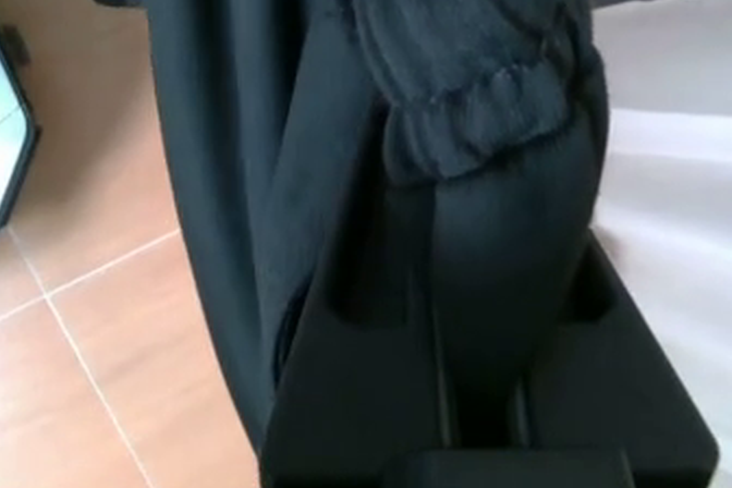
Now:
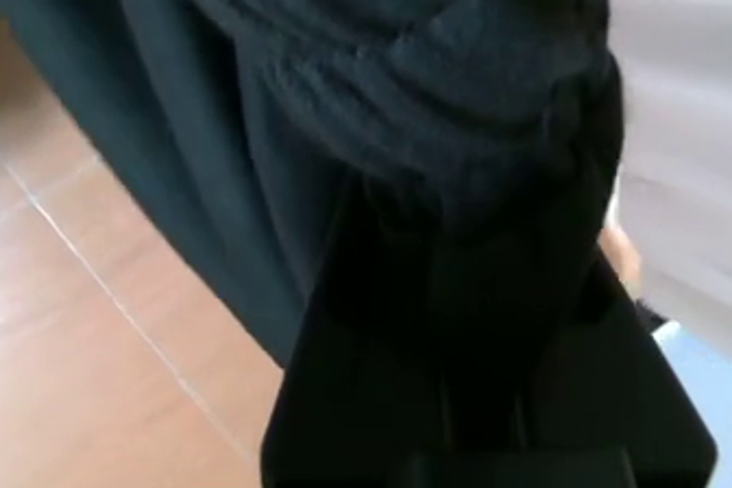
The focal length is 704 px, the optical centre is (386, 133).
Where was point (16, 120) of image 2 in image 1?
[47, 216]
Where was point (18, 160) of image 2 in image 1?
[40, 255]
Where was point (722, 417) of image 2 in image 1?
out of view
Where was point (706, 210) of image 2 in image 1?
[702, 363]
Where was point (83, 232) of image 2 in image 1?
[89, 333]
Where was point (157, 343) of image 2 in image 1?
[143, 459]
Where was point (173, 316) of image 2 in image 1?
[162, 432]
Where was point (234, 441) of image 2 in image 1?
out of view
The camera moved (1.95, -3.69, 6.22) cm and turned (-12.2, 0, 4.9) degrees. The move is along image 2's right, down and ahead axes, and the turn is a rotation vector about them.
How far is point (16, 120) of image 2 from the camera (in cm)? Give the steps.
Same point in image 1: (47, 216)
Lens distortion: small
Corrected for the turn = (47, 216) rotated by (12.2, 0, -4.9) degrees = (51, 94)
Shift in x = 51 - 16 = 35 px
Pixels from centre = 51 - 386 = -335 px
Depth = (focal length × move right - pixels from centre × move ahead) / shift = (704 × 1.95 - (-335) × 6.22) / 35 = (1372.8 - (-2083.7)) / 35 = 3456.5 / 35 = 98.8 cm
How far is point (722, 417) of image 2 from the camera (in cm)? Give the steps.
Same point in image 1: out of view, so can't triangulate
Estimated depth ≈ 111.6 cm
